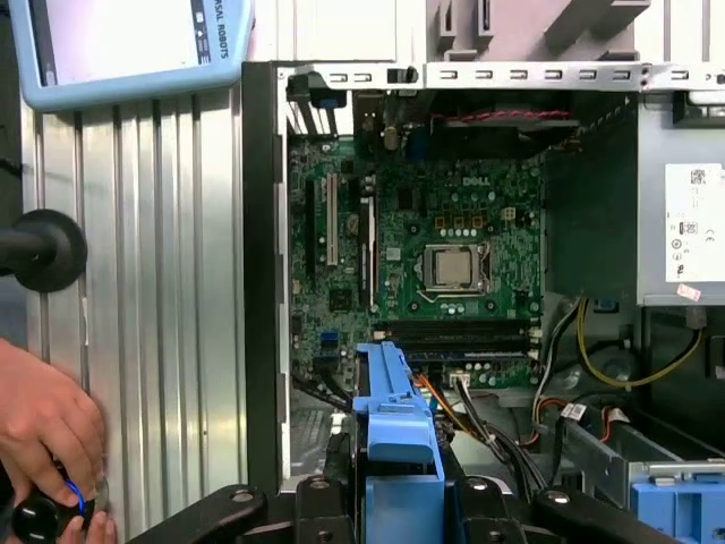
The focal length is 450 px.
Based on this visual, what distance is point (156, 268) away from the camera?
17.80 inches

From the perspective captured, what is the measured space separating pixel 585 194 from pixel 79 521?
0.548 metres

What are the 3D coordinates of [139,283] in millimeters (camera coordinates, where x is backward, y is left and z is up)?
(-453, 227, -7)

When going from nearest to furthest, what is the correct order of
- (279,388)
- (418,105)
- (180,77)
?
1. (279,388)
2. (418,105)
3. (180,77)

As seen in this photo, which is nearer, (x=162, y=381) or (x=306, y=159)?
(x=306, y=159)

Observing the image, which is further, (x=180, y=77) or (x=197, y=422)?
(x=197, y=422)

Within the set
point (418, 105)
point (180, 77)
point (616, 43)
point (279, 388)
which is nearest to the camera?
point (279, 388)

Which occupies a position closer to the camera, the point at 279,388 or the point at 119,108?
the point at 279,388

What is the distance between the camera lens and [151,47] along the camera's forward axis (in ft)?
1.364

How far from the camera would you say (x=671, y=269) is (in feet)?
0.968

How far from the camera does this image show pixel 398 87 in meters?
0.277

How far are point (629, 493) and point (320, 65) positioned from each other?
1.130 feet

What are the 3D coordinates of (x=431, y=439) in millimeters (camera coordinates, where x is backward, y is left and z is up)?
(-126, -19, -45)

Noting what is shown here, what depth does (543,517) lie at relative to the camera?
4.13 inches

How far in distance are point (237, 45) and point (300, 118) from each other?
0.107m

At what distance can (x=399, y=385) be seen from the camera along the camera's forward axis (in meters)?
0.170

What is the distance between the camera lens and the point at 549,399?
41.7 cm

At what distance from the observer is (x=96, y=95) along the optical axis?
1.369ft

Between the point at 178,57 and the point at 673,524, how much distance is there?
1.765 ft

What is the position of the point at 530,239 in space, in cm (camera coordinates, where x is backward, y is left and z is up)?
(-43.5, -16.4, 3.7)

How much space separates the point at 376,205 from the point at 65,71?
327mm

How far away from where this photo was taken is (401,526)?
0.381ft

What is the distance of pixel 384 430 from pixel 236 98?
16.10 inches
